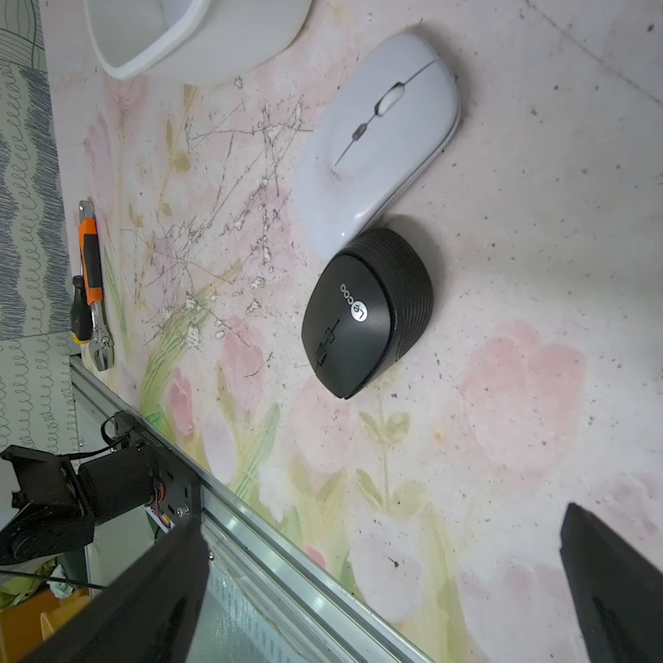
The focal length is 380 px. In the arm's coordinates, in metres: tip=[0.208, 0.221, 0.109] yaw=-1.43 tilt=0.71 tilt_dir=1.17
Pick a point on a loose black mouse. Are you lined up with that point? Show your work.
Loose black mouse: pixel (361, 313)
Going straight down, the gripper lands at: (510, 417)
Gap right in the picture ~ -0.062 m
Gap up in the picture ~ 0.044 m
Picture right, in the arm's axes = (cos(yaw), sin(yaw)) = (cos(-1.43), sin(-1.43)) = (0.140, -0.990)
Picture up, in the arm's axes = (-sin(yaw), cos(yaw)) = (0.990, 0.140)
Move = gap right * picture right + gap up * picture up = -0.062 * (0.140, -0.990) + 0.044 * (0.990, 0.140) = (0.035, 0.068) m
Target = tip + move = (0.208, 0.221) + (0.035, 0.068) = (0.243, 0.289) m
Length of the move = sqrt(0.035**2 + 0.068**2) = 0.076 m
Lined up (within 0.02 m)? 0.076 >= 0.02, so no
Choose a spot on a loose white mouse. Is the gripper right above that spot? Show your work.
Loose white mouse: pixel (373, 146)
Going straight down, the gripper lands at: (510, 417)
Gap right in the picture ~ -0.057 m
Gap up in the picture ~ 0.115 m
Picture right, in the arm's axes = (cos(yaw), sin(yaw)) = (cos(-1.43), sin(-1.43)) = (0.140, -0.990)
Picture up, in the arm's axes = (-sin(yaw), cos(yaw)) = (0.990, 0.140)
Move = gap right * picture right + gap up * picture up = -0.057 * (0.140, -0.990) + 0.115 * (0.990, 0.140) = (0.106, 0.073) m
Target = tip + move = (0.208, 0.221) + (0.106, 0.073) = (0.314, 0.294) m
Length of the move = sqrt(0.106**2 + 0.073**2) = 0.129 m
Lined up (within 0.02 m)? 0.129 >= 0.02, so no
